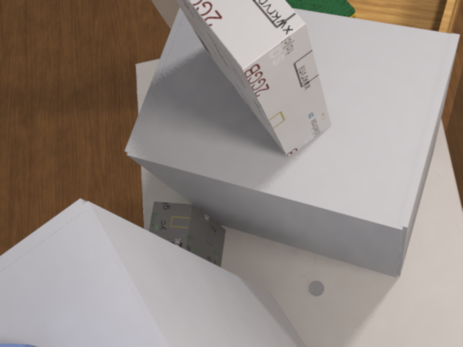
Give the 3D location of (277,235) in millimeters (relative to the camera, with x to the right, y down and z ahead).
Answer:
(71, 96, 904)

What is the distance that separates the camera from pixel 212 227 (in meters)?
0.943

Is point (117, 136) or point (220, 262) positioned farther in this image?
point (117, 136)

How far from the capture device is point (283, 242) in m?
0.965

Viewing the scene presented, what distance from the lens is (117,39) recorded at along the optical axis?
7.352 feet

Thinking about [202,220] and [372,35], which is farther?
[202,220]

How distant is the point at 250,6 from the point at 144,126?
0.874ft

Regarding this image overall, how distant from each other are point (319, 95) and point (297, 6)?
237 millimetres

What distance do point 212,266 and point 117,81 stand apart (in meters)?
1.667

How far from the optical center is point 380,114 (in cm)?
59.9

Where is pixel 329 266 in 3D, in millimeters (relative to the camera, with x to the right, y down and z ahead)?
(161, 152, 957)

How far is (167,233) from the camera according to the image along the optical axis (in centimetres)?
84.1

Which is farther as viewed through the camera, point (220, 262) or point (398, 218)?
point (220, 262)

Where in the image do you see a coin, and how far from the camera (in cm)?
(316, 288), 95.0 cm

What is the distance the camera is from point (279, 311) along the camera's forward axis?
91.0cm

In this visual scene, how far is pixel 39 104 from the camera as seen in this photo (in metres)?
2.246

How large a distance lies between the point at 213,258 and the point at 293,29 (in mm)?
597

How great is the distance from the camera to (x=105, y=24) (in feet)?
7.465
